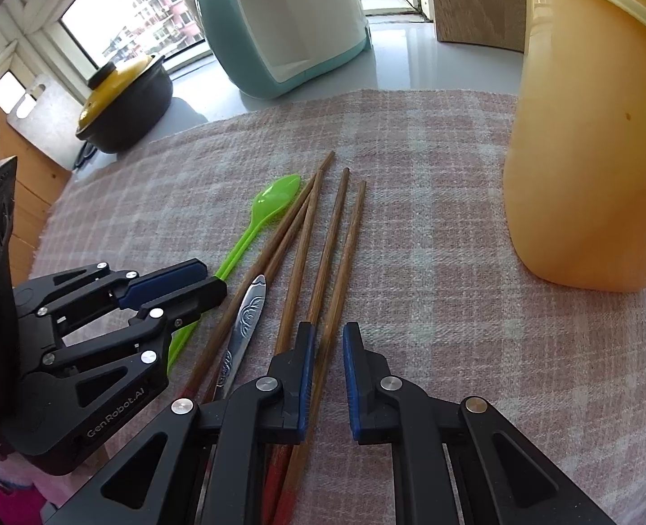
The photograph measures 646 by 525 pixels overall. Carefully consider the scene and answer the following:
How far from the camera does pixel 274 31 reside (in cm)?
16.0

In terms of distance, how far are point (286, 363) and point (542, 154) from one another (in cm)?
12.4

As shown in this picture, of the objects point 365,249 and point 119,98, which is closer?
point 365,249

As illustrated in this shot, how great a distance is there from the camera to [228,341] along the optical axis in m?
0.14

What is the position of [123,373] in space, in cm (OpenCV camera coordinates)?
(-8.1, 4.5, 8.4)

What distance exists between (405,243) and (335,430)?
100mm

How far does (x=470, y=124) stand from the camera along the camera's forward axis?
0.517ft

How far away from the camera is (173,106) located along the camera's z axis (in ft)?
0.98

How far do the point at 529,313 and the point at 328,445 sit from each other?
118 millimetres

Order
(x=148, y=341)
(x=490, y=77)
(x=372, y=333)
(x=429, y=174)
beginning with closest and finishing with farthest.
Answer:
(x=148, y=341)
(x=372, y=333)
(x=429, y=174)
(x=490, y=77)

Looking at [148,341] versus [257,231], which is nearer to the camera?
[148,341]

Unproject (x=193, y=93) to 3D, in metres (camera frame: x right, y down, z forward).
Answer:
(-0.177, -0.228, 0.296)

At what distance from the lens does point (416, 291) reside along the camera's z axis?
0.13m

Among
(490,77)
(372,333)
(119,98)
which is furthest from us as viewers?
(119,98)

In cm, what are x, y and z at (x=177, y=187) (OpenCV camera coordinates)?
(-12.7, -6.4, 21.1)

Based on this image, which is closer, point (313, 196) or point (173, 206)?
point (313, 196)

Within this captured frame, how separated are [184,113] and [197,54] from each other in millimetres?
192

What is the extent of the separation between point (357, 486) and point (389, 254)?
0.393 ft

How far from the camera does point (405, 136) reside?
16.5 centimetres

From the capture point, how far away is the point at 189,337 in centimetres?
15.4

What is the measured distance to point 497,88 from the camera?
0.17 meters

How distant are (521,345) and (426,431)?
84 mm

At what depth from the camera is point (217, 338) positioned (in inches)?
5.71
